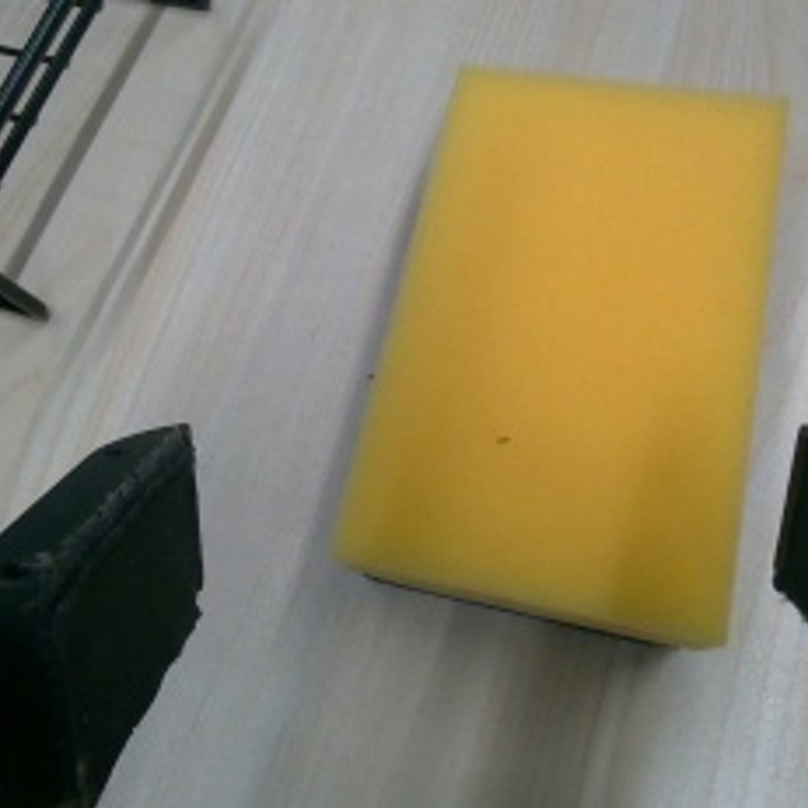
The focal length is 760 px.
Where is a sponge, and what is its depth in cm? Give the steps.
Location: (575, 351)
Opposite edges: (391, 330), (758, 376)
Size in pixels = √((758 - 391)² + (376 - 330)²) = 370 px
Actual size ≈ 6.8 cm
Distance = focal length · actual size / size in pixels = 760 · 6.8 / 370 = 14.0 cm
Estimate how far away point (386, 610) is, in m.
0.164
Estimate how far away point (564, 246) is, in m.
0.148
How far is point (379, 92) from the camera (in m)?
0.206
